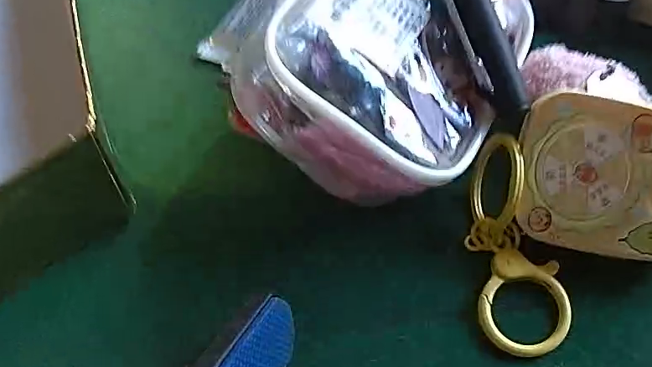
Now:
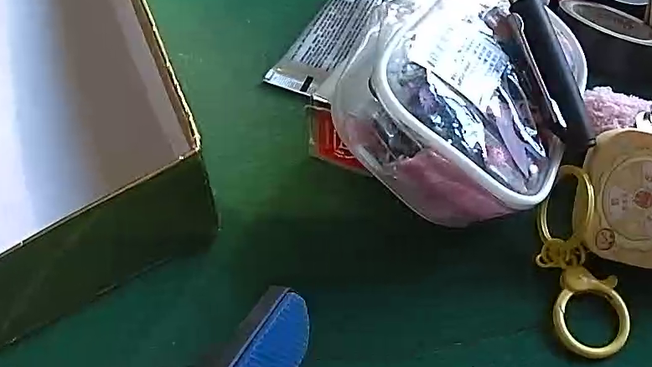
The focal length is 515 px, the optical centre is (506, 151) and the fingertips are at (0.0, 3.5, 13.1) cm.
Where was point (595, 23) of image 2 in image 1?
out of view
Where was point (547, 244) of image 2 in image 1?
[478, 223]
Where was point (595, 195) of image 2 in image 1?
[526, 168]
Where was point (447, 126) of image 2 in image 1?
[343, 93]
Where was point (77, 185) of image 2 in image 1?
[2, 166]
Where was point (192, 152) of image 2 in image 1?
[85, 129]
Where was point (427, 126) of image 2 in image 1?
[318, 93]
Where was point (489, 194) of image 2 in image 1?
[391, 169]
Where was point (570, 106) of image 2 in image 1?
[499, 66]
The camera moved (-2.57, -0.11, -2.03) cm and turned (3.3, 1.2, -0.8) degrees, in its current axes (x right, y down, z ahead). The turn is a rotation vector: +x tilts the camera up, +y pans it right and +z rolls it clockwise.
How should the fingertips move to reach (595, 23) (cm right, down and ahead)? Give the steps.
Match in image 1: out of view, so can't triangulate
Depth by eye ≈ 24.7 cm
Right of the camera ≈ 4.4 cm
Down from the camera ≈ -6.4 cm
From the fingertips = (right, down, depth) − fingertips = (4.4, -6.4, 24.7) − (0.0, 3.5, 13.1) = (4.4, -9.9, 11.6) cm
Between the fingers? no
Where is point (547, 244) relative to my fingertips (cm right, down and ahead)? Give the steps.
Match in image 1: (478, 223)
Lens distortion: small
With the camera's turn undone = (478, 223) rotated by (-3.3, -1.2, 0.8) degrees = (466, 253)
Disparity in x = 466 − 547 = -81 px
Pixels from centre = 466 − 506 = -40 px
Depth = (focal length × move right − pixels from centre × move ahead) / disparity = (515 × (-2.57) − (-40) × (-2.03)) / (-81) = (-1323.55 − 81.2) / (-81) = -1404.75 / (-81) = 17.3 cm
Right of the camera = (x − centre x) × depth / focal length = (547 − 506) × 17.3 / 515 = 1.4 cm
Down from the camera = (y − centre y) × depth / focal length = (244 − 151) × 17.3 / 515 = 3.1 cm
From the fingertips = (right, down, depth) − fingertips = (1.4, 3.1, 17.3) − (0.0, 3.5, 13.1) = (1.4, -0.4, 4.2) cm
Between the fingers? no
